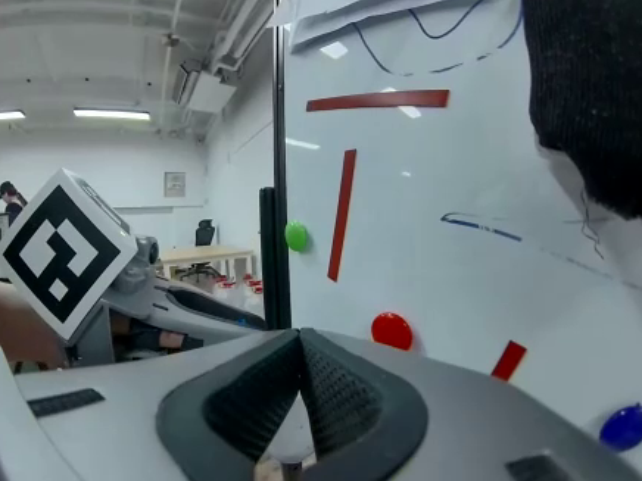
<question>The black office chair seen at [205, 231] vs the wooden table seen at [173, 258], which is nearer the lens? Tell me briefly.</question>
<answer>That would be the wooden table.</answer>
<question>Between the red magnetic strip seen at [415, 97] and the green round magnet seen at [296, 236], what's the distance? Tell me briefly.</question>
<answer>Somewhere around 14.6 cm.</answer>
